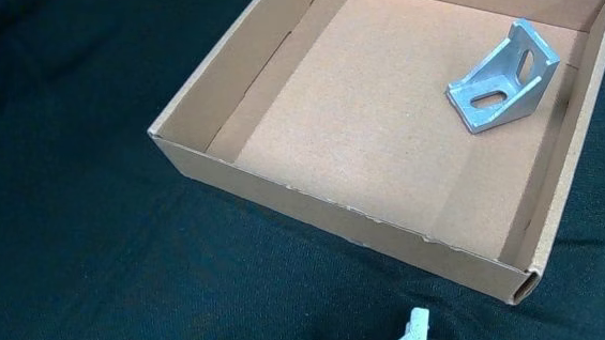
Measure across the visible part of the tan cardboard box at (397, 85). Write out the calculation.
True size ≈ 20.0 cm
Opposite edges: (226, 32), (582, 143)
Size in pixels = sqrt((582 - 226)^2 + (143 - 32)^2) = 373 px
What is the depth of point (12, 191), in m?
0.26
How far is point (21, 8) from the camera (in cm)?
34.8
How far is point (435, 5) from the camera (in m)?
0.30
